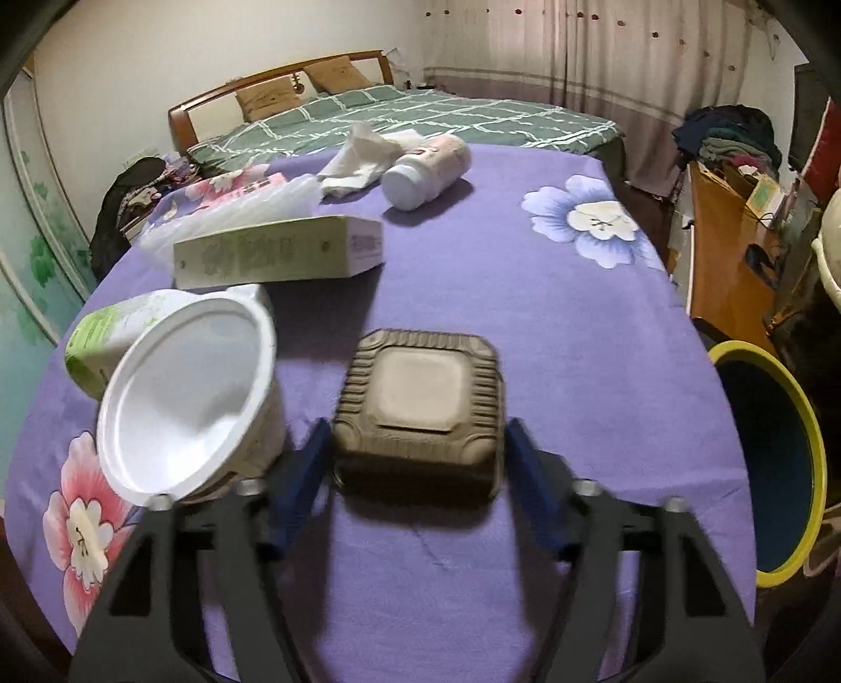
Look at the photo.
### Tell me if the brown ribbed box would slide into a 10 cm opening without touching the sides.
Yes.

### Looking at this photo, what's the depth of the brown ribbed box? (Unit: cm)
10.9

